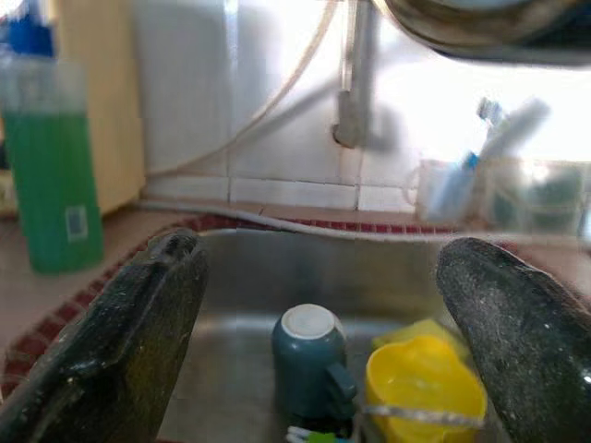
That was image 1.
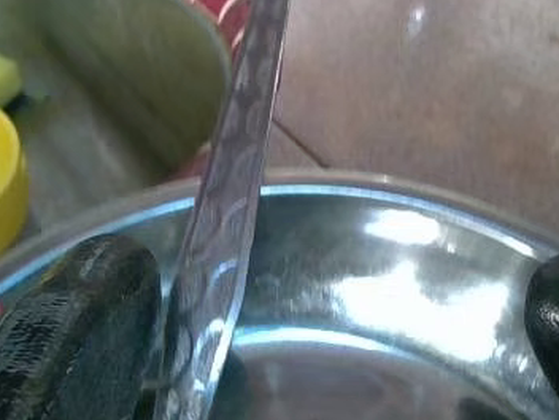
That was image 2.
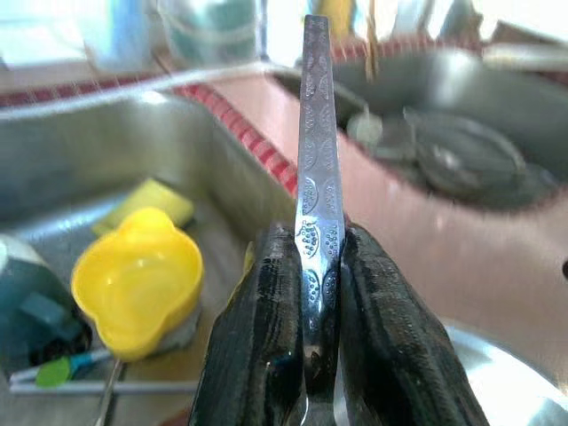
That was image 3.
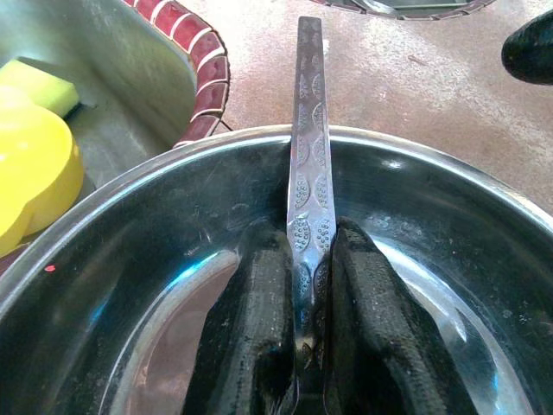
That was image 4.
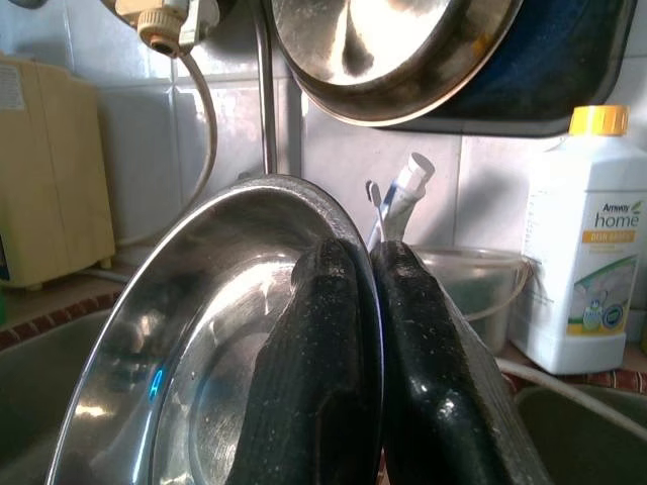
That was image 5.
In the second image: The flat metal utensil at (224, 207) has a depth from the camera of 11.5 centimeters.
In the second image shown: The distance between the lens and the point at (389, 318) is 13.3 centimeters.
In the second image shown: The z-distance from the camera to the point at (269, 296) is 13.5 centimeters.
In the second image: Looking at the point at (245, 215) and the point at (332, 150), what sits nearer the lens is the point at (245, 215).
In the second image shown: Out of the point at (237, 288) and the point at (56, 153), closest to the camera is the point at (237, 288).
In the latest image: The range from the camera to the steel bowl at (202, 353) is 18.3 centimeters.
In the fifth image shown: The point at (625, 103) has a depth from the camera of 37.8 centimeters.
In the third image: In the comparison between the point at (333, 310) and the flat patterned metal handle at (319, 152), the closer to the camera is the point at (333, 310).
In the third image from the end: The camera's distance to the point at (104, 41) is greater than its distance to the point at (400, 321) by 28.4 centimeters.
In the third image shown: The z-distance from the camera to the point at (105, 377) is 29.7 centimeters.
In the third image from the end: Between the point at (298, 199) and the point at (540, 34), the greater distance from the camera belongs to the point at (540, 34).
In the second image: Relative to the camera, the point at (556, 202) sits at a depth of 16.8 centimeters.
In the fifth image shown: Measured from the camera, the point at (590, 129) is 33.2 centimeters away.
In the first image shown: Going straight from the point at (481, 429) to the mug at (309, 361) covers 15.4 centimeters.
